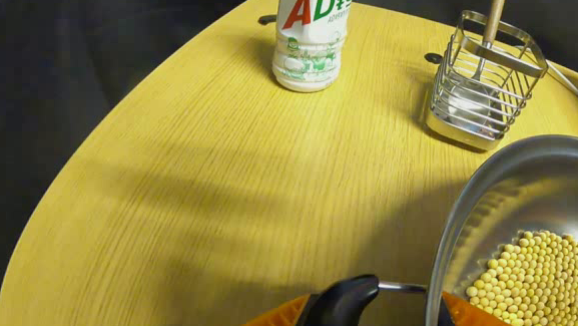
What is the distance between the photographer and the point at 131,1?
52.2cm

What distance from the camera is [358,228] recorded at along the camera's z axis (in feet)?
0.620

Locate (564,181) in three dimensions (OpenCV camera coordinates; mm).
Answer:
(192, 16, 165)

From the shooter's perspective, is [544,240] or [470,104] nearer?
[544,240]

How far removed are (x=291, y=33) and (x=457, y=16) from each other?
438 millimetres

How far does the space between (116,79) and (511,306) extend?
0.770 m

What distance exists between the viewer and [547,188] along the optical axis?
170 millimetres

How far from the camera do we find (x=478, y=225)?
170 mm

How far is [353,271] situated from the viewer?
0.555 feet

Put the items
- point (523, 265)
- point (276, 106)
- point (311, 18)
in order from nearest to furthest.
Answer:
point (523, 265) → point (311, 18) → point (276, 106)

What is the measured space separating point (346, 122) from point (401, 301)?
16.2 centimetres

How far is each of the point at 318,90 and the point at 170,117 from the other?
0.131 m

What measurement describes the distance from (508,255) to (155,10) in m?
0.712

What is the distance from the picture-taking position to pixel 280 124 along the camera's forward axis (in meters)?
0.250

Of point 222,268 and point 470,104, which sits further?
point 470,104

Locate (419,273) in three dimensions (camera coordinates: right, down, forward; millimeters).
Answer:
(74, 76, 168)

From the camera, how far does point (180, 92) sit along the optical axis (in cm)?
27.1

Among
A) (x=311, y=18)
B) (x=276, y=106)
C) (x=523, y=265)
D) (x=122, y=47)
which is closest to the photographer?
(x=523, y=265)

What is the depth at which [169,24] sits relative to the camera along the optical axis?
580 mm

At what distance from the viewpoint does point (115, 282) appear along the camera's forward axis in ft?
0.502

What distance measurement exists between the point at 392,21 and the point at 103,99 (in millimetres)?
582

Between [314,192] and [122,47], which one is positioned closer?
[314,192]

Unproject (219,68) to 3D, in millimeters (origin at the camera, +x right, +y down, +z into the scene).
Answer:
(-72, -103, 301)
